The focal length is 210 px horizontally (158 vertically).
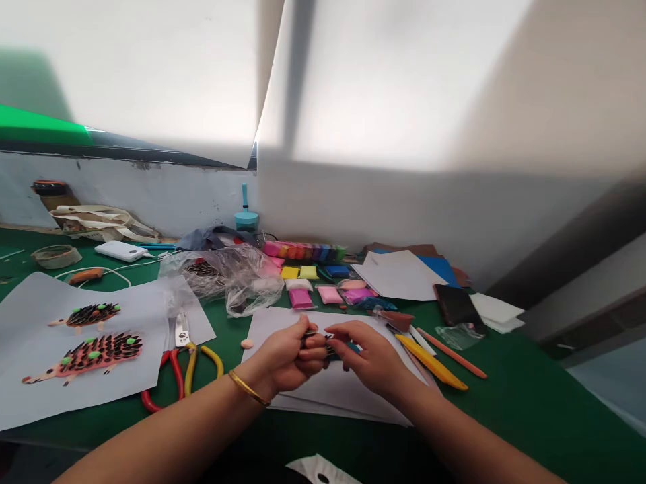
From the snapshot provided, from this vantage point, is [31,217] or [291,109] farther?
[31,217]

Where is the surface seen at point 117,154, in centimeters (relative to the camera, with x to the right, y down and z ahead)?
(-57.3, -33.2, 50.6)

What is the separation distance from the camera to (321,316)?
48.2 cm

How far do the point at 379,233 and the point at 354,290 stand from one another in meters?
0.290

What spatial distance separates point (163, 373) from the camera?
0.948ft

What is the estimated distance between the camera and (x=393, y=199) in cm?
67.6

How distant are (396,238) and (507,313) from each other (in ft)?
1.139

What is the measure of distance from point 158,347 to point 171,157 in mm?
621

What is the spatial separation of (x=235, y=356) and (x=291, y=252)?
1.245 ft

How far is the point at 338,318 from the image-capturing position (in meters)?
0.481

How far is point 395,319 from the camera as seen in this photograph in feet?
1.599

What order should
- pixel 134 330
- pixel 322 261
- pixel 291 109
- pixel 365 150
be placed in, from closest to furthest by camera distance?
1. pixel 134 330
2. pixel 291 109
3. pixel 365 150
4. pixel 322 261

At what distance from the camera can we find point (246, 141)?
52.9 centimetres

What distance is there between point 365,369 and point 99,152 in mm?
905

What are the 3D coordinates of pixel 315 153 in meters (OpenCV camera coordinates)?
(-0.023, -0.301, 0.567)

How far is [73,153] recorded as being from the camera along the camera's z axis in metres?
0.493

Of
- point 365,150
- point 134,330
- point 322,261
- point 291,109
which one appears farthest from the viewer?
point 322,261

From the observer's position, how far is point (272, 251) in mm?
629

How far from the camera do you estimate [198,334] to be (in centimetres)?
36.4

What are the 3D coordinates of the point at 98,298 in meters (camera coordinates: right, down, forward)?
(-0.458, 0.155, 0.352)

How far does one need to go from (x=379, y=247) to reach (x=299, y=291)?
36.9 centimetres

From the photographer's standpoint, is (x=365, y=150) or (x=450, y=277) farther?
(x=450, y=277)

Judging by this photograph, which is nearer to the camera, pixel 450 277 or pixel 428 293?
pixel 428 293
